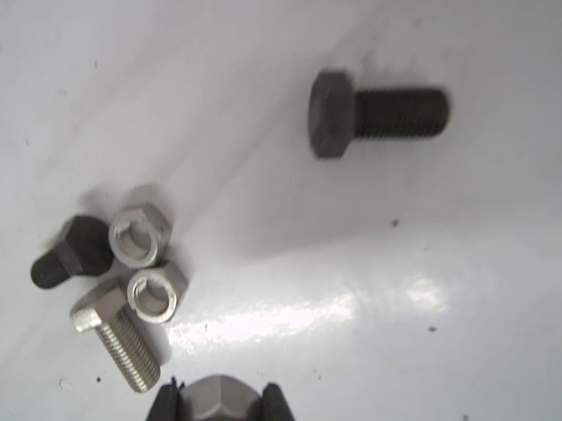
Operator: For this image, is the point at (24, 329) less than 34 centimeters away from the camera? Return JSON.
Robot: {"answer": true}
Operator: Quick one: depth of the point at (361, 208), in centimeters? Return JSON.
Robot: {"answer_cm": 13.6}
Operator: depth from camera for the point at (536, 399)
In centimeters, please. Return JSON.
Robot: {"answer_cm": 14.9}
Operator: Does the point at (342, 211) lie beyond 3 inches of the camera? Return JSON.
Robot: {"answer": true}
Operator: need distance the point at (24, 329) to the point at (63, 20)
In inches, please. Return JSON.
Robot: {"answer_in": 5.8}
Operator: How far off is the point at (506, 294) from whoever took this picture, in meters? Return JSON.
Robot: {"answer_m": 0.140}
